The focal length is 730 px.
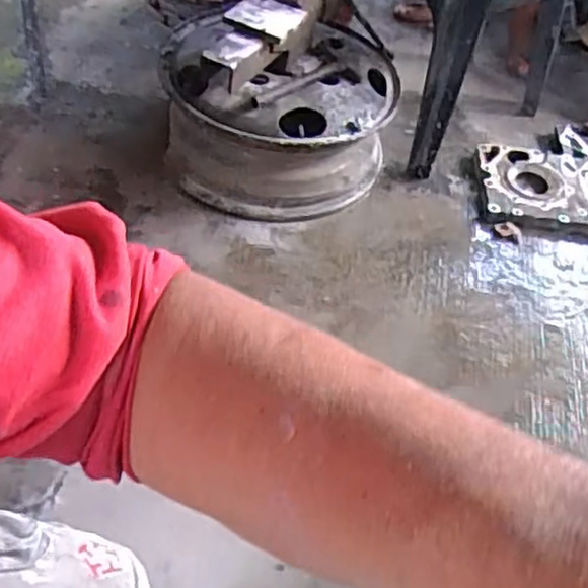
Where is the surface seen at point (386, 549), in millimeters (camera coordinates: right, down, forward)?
(25, 69, 214)

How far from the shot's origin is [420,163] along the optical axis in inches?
54.85

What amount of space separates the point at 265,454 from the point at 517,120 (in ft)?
4.943

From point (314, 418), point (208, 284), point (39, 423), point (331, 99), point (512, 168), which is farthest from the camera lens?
point (512, 168)

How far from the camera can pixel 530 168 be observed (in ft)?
4.732

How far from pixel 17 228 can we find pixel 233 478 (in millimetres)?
121

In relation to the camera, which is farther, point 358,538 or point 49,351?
point 49,351

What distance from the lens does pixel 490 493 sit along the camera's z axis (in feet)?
0.656

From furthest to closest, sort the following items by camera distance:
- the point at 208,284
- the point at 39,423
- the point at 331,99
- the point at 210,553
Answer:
the point at 331,99
the point at 210,553
the point at 208,284
the point at 39,423

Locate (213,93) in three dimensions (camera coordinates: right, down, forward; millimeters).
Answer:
(-134, -334, 1173)

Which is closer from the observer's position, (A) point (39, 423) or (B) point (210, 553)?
(A) point (39, 423)

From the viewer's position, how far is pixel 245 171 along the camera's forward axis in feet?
4.012

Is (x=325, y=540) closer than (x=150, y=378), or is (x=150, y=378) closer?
(x=325, y=540)

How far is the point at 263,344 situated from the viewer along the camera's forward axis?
0.906ft

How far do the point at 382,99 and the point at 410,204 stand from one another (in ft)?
0.673

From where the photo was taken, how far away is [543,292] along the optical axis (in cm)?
125.5

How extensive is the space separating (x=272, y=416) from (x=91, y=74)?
4.705 ft

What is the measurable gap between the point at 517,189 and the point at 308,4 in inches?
21.81

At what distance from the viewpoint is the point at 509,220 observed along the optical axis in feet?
4.373

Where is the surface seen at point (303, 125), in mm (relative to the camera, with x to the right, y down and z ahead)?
(16, -284, 1189)

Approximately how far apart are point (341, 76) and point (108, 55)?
614mm

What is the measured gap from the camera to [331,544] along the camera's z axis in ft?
0.754

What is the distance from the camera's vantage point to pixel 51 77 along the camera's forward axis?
1.505m
